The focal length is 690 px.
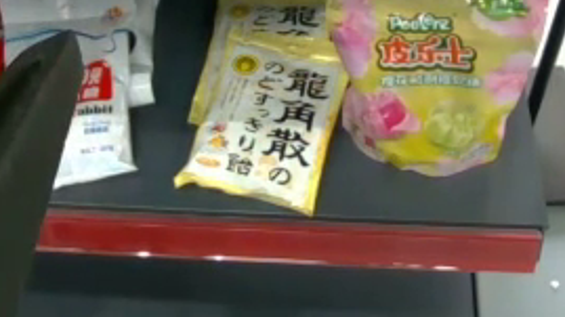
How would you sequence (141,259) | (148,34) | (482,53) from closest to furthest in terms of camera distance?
(482,53) < (148,34) < (141,259)

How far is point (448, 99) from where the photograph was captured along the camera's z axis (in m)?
0.571

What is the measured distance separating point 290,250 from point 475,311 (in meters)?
0.454

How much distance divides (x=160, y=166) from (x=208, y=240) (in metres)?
0.083

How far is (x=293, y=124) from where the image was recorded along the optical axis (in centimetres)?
65.1

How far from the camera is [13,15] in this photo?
0.710 meters

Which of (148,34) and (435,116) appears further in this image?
(148,34)

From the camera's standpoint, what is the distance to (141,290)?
1022 millimetres

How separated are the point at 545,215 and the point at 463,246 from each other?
7.7cm

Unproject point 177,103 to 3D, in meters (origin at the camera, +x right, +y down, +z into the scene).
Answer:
(-0.105, -0.056, 0.697)

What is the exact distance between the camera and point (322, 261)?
2.123 ft

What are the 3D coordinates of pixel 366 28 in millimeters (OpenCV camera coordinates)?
(69, -106, 552)

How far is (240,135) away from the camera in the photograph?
2.107 feet

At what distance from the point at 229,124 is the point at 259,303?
0.429 meters

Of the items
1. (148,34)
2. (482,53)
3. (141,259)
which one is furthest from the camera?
(141,259)

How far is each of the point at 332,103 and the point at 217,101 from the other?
11.2cm

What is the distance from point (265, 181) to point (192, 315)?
44.4cm

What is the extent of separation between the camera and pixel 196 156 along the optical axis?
25.13 inches

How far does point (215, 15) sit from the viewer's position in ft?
2.521

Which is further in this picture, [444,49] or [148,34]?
[148,34]

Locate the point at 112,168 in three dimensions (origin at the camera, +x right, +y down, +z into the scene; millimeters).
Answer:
(-158, 9, 650)

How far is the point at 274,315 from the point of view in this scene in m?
0.997
